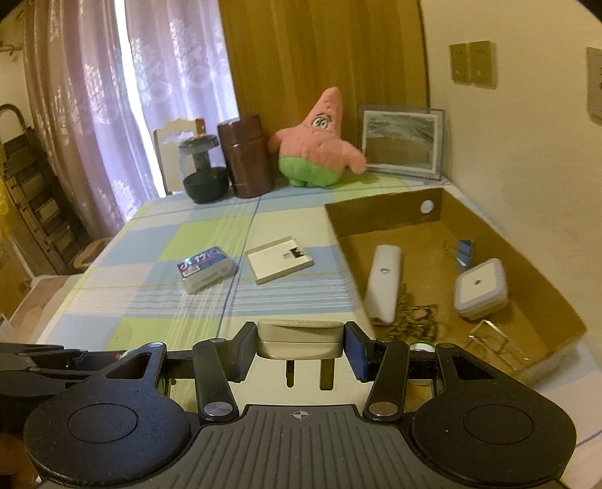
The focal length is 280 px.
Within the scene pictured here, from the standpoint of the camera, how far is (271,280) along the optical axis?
0.398 metres

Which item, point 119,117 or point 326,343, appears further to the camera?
point 119,117

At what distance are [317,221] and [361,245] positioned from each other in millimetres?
117

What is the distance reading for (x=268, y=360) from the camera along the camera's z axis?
0.939 ft

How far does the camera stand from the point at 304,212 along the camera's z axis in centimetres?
55.2

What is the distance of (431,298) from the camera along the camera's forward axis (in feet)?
1.042

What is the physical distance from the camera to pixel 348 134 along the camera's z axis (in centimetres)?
66.2

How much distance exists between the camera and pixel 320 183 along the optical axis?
0.622 meters

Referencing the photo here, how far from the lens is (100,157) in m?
1.425

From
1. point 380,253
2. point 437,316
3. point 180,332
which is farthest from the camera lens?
point 380,253

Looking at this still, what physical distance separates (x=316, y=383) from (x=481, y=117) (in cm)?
52.2

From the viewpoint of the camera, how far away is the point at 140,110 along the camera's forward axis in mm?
1291

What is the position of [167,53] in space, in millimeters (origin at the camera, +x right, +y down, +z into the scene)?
(-733, -1146, 1115)

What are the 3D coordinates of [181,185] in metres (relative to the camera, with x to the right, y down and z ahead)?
(-0.634, -0.399, 1.367)

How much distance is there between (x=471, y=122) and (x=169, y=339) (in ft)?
2.116

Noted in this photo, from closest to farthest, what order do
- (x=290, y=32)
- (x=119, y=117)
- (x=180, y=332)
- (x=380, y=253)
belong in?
(x=180, y=332) → (x=380, y=253) → (x=290, y=32) → (x=119, y=117)

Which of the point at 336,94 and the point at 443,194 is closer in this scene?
the point at 443,194

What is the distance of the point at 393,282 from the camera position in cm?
33.2

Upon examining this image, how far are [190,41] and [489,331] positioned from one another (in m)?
1.710

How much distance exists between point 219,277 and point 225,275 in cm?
1.0

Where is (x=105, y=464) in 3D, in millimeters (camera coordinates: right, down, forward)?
(-36, 38, 32)

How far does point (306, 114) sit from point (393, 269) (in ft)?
1.597

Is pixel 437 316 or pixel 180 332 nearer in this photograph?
pixel 437 316
